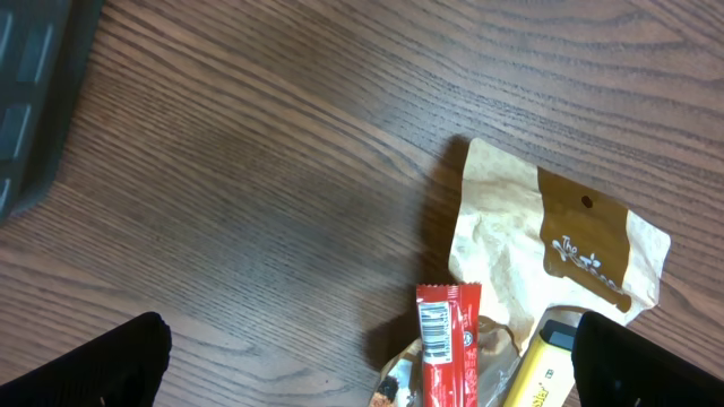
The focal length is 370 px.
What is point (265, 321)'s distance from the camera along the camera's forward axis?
23.7 cm

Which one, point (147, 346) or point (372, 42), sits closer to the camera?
point (147, 346)

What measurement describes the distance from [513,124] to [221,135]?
0.169 metres

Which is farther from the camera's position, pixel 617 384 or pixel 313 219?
pixel 313 219

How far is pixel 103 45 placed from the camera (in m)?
0.197

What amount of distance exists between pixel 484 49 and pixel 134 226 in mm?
230

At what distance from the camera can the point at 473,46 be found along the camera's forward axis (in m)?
0.204

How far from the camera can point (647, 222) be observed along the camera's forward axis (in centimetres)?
23.1

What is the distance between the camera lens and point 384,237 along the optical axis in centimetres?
22.7

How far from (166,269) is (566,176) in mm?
253

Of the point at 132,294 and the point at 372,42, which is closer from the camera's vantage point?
the point at 372,42

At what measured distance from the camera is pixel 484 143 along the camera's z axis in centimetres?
20.6

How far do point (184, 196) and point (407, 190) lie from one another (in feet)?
0.434

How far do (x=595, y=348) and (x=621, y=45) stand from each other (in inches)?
7.76

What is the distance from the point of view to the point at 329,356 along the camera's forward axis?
24.4 centimetres

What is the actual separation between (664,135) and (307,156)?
21.5cm

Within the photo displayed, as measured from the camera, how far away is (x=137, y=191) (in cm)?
21.5

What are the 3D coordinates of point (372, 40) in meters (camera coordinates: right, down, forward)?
(0.005, -0.090, 0.201)

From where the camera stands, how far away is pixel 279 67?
0.203 metres

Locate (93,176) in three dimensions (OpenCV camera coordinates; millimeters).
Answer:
(-158, -16, 212)

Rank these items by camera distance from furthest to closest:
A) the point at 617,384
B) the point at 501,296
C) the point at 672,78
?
the point at 672,78 > the point at 501,296 > the point at 617,384

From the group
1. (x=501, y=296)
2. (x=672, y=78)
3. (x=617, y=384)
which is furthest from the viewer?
(x=672, y=78)

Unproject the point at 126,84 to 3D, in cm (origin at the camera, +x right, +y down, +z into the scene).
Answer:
(-13.2, -6.7, 20.2)
